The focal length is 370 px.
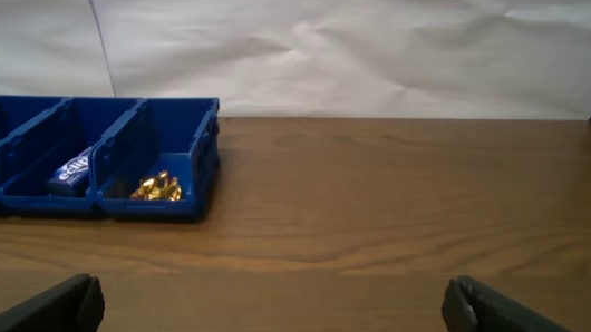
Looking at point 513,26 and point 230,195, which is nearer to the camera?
point 230,195

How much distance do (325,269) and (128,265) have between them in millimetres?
180

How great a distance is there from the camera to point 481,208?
420 millimetres

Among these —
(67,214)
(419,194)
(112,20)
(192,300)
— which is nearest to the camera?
(192,300)

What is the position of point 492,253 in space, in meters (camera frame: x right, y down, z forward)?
(0.188, 0.084, 0.358)

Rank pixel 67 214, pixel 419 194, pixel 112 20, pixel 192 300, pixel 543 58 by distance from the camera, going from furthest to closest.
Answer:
1. pixel 543 58
2. pixel 112 20
3. pixel 419 194
4. pixel 67 214
5. pixel 192 300

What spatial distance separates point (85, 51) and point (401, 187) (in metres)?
0.518

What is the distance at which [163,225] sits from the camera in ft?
1.237

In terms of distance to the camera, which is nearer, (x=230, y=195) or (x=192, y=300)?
(x=192, y=300)

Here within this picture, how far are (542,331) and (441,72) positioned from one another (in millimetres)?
585

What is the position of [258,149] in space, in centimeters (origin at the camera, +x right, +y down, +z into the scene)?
(-5.5, -2.4, 53.0)

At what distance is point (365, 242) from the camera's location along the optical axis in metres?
0.366

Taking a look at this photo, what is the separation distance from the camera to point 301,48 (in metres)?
0.569

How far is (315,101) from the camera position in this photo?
24.22 inches

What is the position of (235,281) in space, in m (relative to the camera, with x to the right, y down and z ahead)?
(-0.052, 0.100, 0.315)

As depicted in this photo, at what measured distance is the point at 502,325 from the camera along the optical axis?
0.079 meters

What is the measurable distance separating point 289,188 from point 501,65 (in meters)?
0.410

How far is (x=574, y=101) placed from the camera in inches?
24.66

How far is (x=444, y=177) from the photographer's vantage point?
0.478 metres

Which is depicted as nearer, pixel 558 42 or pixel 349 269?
pixel 349 269

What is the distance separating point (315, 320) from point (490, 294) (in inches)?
8.71

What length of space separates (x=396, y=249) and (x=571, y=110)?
1.615 ft

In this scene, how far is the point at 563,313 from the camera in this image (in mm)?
301
